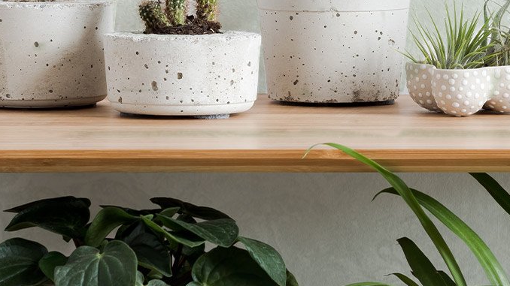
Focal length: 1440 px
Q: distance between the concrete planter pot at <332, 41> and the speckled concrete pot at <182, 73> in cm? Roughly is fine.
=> 13
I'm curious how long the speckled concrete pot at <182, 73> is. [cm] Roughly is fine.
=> 11
